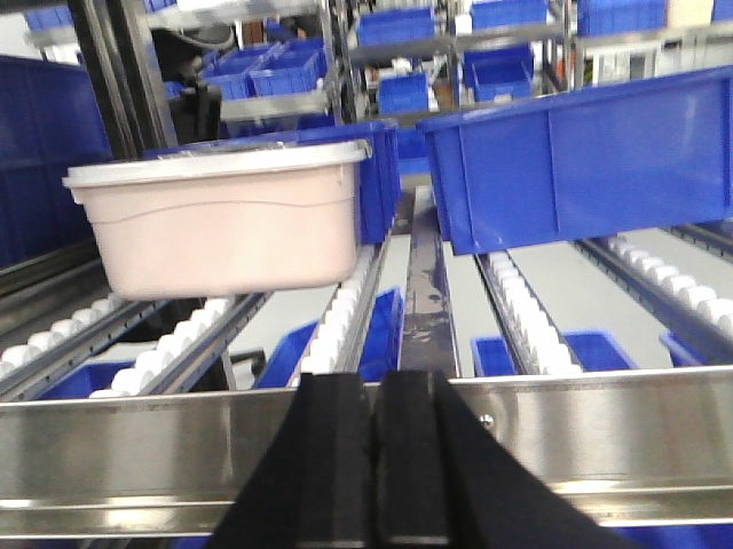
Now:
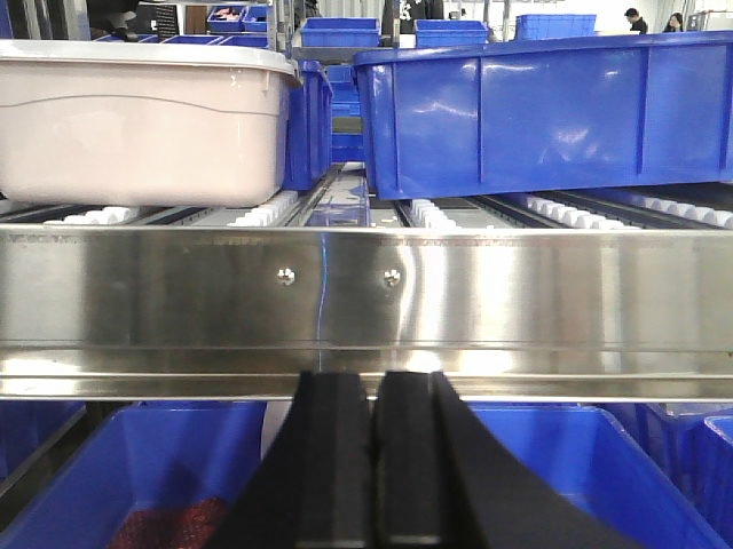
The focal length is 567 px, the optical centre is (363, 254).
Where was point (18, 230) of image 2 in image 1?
[152, 399]
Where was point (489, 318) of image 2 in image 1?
[585, 452]
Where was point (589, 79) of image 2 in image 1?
[666, 117]
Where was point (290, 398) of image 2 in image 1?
hidden
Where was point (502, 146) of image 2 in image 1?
[578, 192]
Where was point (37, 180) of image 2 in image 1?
[145, 281]
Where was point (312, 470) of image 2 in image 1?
on the gripper
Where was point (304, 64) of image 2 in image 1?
[371, 126]
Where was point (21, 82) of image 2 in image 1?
[123, 200]
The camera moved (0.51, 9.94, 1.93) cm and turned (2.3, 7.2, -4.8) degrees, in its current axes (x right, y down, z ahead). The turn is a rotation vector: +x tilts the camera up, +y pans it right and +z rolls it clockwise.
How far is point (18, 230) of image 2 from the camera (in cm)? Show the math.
Same point in image 1: (152, 399)
Lens distortion: small
Corrected for the turn = (152, 399) rotated by (-2.3, -7.2, 4.8) degrees = (50, 410)
Shift in y = 410 − 230 = 180 px
Pixels from centre = 410 − 254 = 156 px
Depth = (focal length × move down − pixels from centre × move ahead) / shift = (567 × 9.94 − 156 × 1.93) / 180 = (5635.98 − 301.08) / 180 = 5334.9 / 180 = 29.6 cm
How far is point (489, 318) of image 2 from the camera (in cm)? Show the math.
Same point in image 1: (585, 452)
Lens distortion: small
Corrected for the turn = (585, 452) rotated by (-2.3, -7.2, 4.8) degrees = (491, 484)
Shift in y = 484 − 318 = 166 px
Pixels from centre = 484 − 254 = 230 px
Depth = (focal length × move down − pixels from centre × move ahead) / shift = (567 × 9.94 − 230 × 1.93) / 166 = (5635.98 − 443.9) / 166 = 5192.08 / 166 = 31.3 cm
